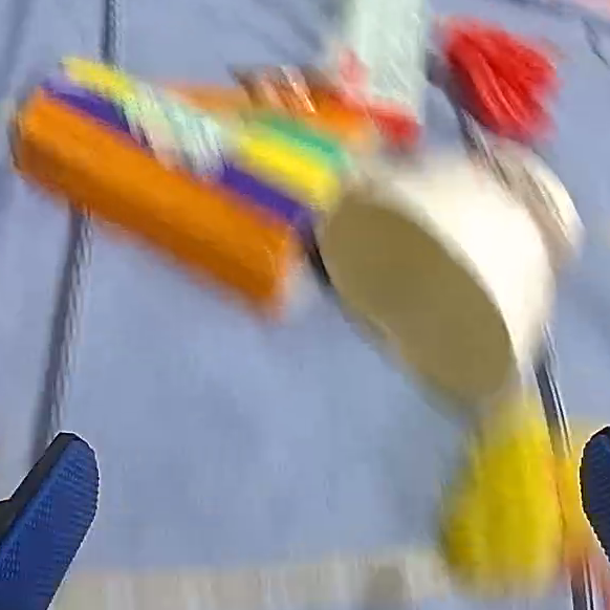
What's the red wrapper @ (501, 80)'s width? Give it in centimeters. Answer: 5.3 centimetres
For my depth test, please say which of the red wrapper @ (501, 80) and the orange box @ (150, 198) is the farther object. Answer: The red wrapper
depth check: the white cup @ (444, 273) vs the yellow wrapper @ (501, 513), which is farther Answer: The white cup
